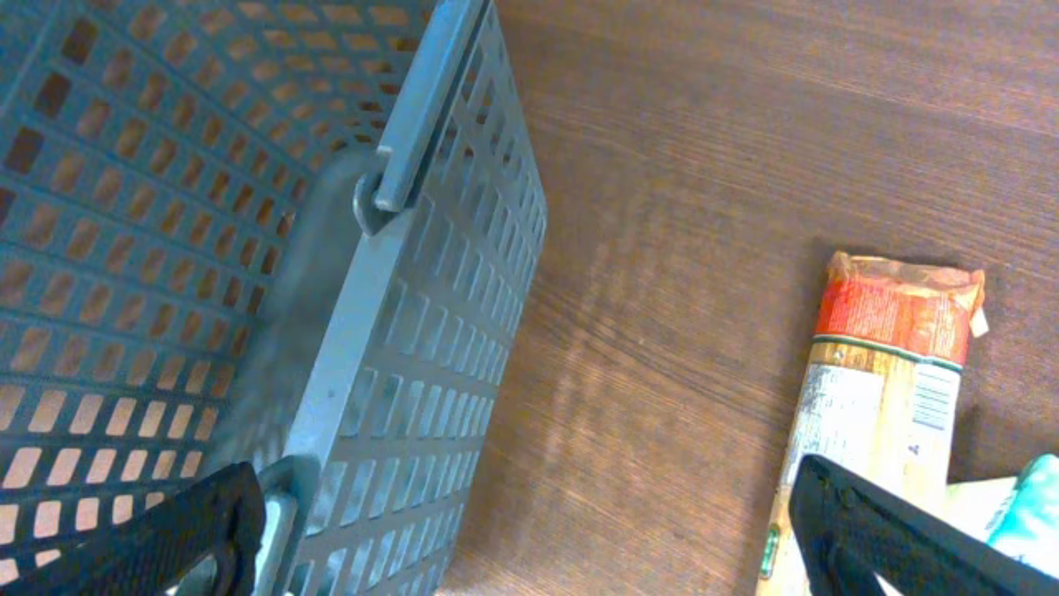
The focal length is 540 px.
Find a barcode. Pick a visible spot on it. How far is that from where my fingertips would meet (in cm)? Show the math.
Where the fingertips would meet: pixel (526, 489), depth ~ 9.5 cm
Barcode: pixel (935, 389), depth ~ 32.7 cm
Forward = object depth - fingertip depth = 32.7 - 9.5 = 23.2 cm
Right of the fingertips ~ 24.9 cm
Down from the fingertips ~ 2.2 cm
Total distance = sqrt(forward**2 + right**2 + down**2) = sqrt(23.2**2 + 24.9**2 + 2.2**2) = 34.1 cm
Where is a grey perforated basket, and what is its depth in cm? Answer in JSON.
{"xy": [234, 331], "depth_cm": 44.4}
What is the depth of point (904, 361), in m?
0.33
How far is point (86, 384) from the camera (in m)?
0.34
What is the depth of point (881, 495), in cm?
7.7
